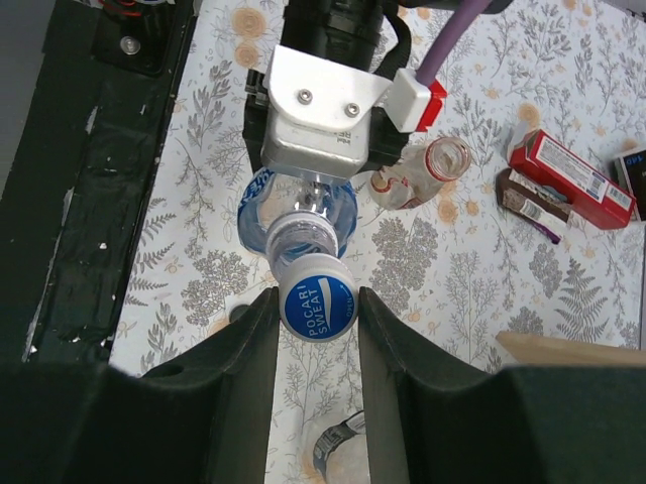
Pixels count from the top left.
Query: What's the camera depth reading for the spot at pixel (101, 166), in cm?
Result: 40.2 centimeters
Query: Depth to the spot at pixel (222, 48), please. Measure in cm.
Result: 44.8 centimeters
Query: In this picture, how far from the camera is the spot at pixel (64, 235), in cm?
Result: 38.5 centimeters
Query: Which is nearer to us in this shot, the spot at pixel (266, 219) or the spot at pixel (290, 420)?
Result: The spot at pixel (266, 219)
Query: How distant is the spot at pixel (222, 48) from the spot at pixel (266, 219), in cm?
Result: 35.0 centimeters
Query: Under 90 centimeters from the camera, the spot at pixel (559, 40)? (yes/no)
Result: Yes
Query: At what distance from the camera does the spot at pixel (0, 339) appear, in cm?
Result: 36.1 centimeters
